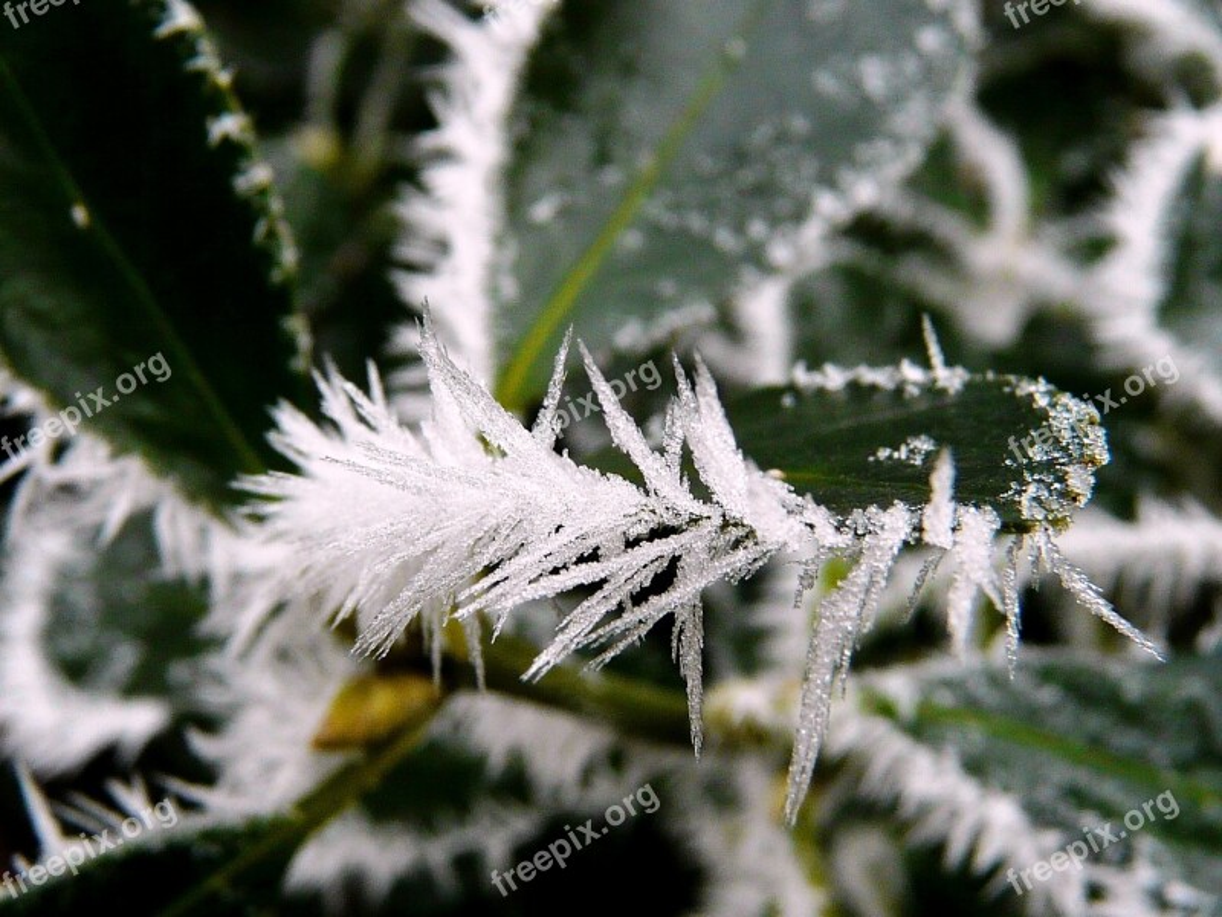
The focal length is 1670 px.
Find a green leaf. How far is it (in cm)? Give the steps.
Pixel: (912, 437)
Edge pixels: (735, 431), (1105, 456)
Span in pixels = √((1105 - 735)² + (456 - 431)²) = 371 px
True span ≈ 2.5 cm
Distance = focal length · true span / span in pixels = 1670 · 2.5 / 371 = 11.3 cm
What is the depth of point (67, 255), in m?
0.14
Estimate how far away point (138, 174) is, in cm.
13.8
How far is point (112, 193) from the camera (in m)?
0.14
